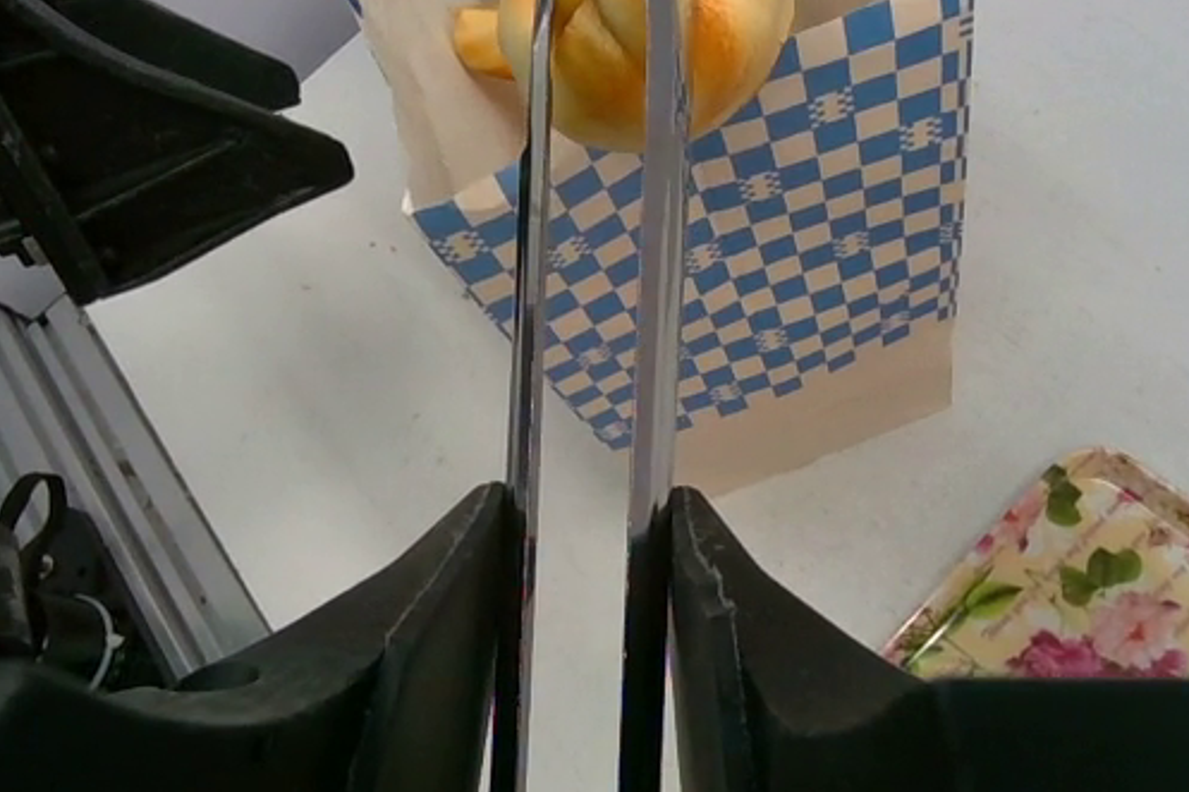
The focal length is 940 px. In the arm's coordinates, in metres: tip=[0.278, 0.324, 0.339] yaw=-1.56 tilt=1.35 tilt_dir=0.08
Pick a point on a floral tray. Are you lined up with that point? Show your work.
Floral tray: at (1101, 575)
Where the gripper would land if lowered straight down: (818, 734)
Offset right in the image: about 0.130 m
Offset up in the image: about 0.062 m
Image right, in the arm's axes = (cos(yaw), sin(yaw)) = (cos(-1.56), sin(-1.56)) = (0.011, -1.000)
Image up, in the arm's axes = (-sin(yaw), cos(yaw)) = (1.000, 0.011)
Move = offset right * image right + offset up * image up = 0.130 * (0.011, -1.000) + 0.062 * (1.000, 0.011) = (0.063, -0.129) m
New position = tip + move = (0.278, 0.324) + (0.063, -0.129) = (0.341, 0.195) m
Distance to move = sqrt(0.063^2 + (-0.129)^2) = 0.144 m
Lined up (within 0.02 m)? 0.144 >= 0.02, so no
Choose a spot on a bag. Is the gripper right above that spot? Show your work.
Bag: at (826, 204)
Where the gripper would land if lowered straight down: (818, 734)
Offset right in the image: about 0.037 m
Offset up in the image: about 0.129 m
Image right, in the arm's axes = (cos(yaw), sin(yaw)) = (cos(-1.56), sin(-1.56)) = (0.011, -1.000)
Image up, in the arm's axes = (-sin(yaw), cos(yaw)) = (1.000, 0.011)
Move = offset right * image right + offset up * image up = 0.037 * (0.011, -1.000) + 0.129 * (1.000, 0.011) = (0.129, -0.036) m
New position = tip + move = (0.278, 0.324) + (0.129, -0.036) = (0.407, 0.288) m
Distance to move = sqrt(0.129^2 + (-0.036)^2) = 0.134 m
Lined up (within 0.02 m)? 0.134 >= 0.02, so no
